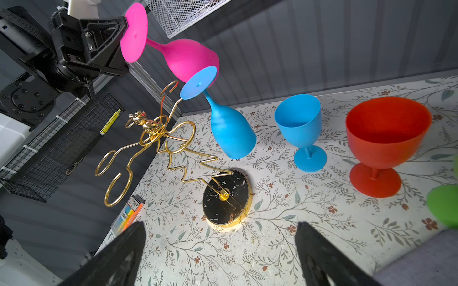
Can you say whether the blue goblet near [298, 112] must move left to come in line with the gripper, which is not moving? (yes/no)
Yes
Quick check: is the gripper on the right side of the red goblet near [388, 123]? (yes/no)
No
